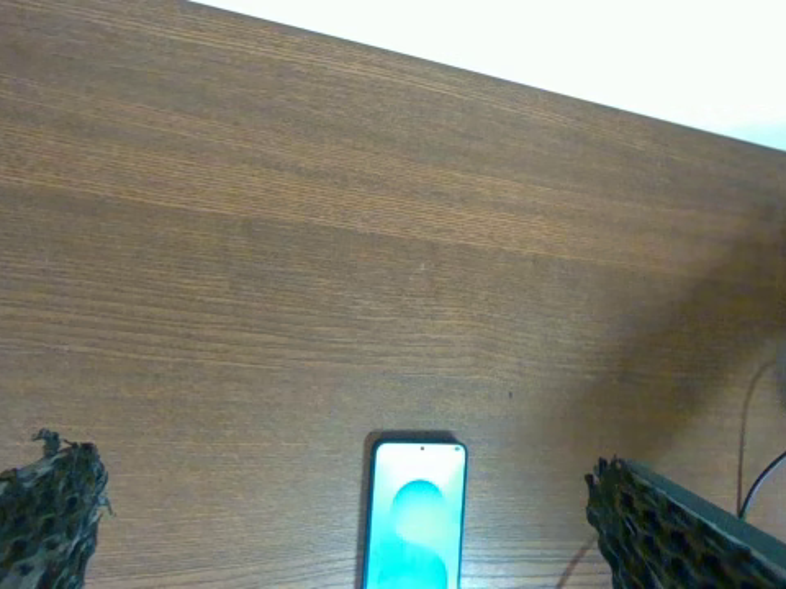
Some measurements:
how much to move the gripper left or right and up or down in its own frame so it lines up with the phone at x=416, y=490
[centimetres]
4.4 cm right, 23.1 cm down.
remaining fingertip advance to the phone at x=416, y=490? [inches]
8.6 in.
